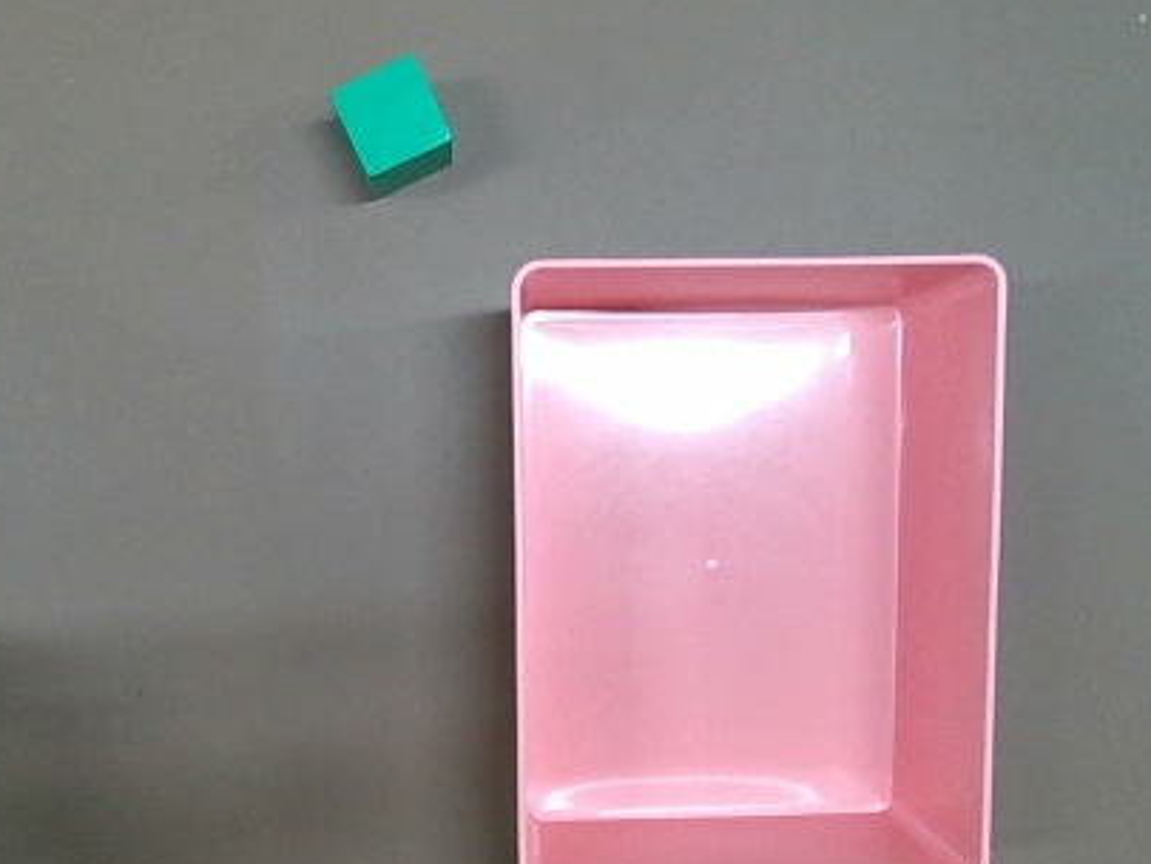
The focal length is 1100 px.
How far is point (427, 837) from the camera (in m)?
0.661
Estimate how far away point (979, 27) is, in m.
0.614
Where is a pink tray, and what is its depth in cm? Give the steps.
Pixel: (947, 561)
Endpoints: (516, 584), (997, 577)
Size in the image = √((997 - 516)² + (584 - 577)²) = 481 px
Physical size ≈ 25.7 cm
Depth = focal length × physical size / size in the image = 1100 × 25.7 / 481 = 58.8 cm
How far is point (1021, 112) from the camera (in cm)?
62.0
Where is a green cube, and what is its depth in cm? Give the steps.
Pixel: (393, 123)
Endpoints: (370, 73), (418, 179)
Size in the image = √((418 - 370)² + (179 - 73)²) = 116 px
Physical size ≈ 5.8 cm
Depth = focal length × physical size / size in the image = 1100 × 5.8 / 116 = 55.0 cm
